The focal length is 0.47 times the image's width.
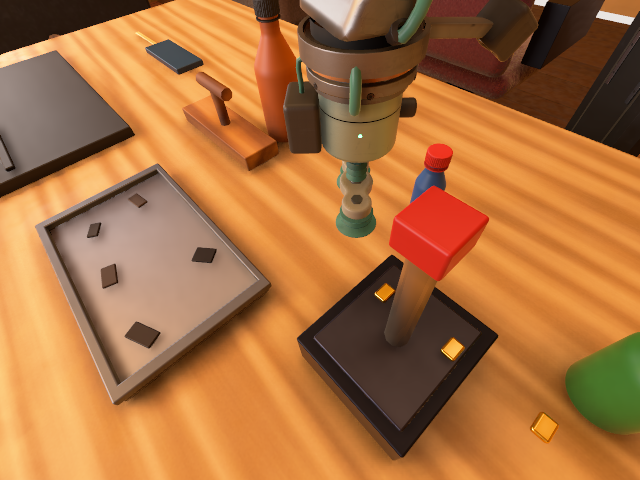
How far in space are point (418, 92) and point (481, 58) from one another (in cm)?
70.3

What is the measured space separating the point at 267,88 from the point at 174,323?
0.314m

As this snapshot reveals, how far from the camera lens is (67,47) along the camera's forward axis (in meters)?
0.772

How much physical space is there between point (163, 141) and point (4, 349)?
0.339 metres

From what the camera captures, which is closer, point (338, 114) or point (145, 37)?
point (338, 114)

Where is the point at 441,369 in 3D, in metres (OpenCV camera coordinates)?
(0.090, 0.095, 0.233)

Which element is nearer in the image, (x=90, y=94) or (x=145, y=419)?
(x=145, y=419)

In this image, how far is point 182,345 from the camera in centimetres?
28.6

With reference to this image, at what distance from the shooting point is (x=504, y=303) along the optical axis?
1.028 ft

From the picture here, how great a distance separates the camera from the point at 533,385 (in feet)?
0.880

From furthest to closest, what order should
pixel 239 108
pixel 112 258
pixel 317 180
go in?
pixel 239 108
pixel 317 180
pixel 112 258

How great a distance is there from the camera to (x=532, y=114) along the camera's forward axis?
5.697 feet

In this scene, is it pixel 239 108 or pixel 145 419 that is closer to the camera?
pixel 145 419

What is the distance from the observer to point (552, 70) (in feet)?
6.575

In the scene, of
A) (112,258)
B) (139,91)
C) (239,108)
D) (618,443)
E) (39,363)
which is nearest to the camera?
(618,443)

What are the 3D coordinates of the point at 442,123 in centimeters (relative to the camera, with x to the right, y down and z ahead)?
(19.3, -18.4, 49.8)

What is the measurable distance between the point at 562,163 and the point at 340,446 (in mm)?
448

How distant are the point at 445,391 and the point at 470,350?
0.039 meters

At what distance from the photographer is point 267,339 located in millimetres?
305

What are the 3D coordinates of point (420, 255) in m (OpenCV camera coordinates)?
(0.044, 0.007, 0.140)

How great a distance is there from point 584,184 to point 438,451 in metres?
0.375

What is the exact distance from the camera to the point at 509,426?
0.825ft

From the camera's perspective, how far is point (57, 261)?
1.155 feet
